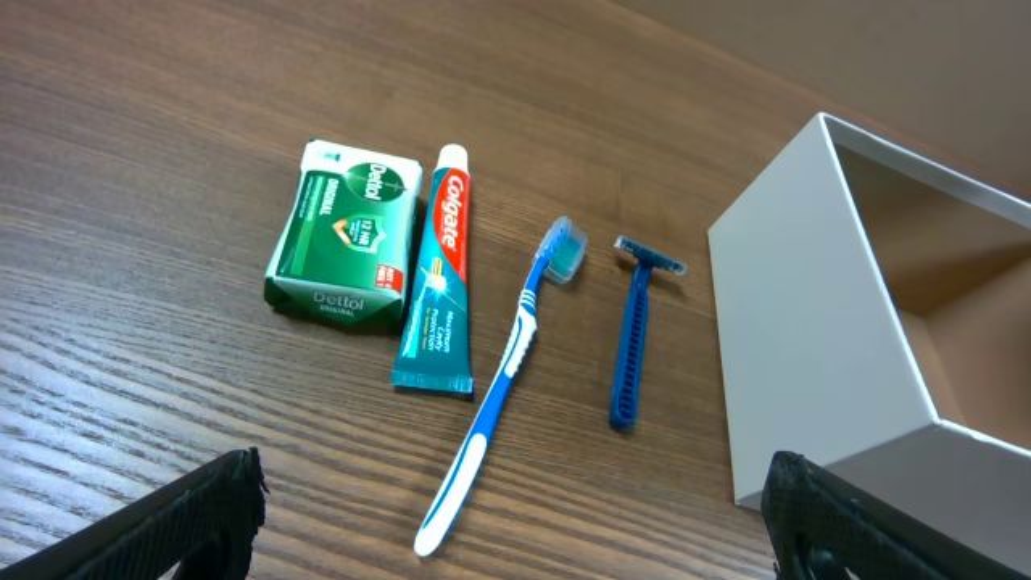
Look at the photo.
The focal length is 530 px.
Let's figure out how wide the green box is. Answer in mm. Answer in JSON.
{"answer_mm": 52}
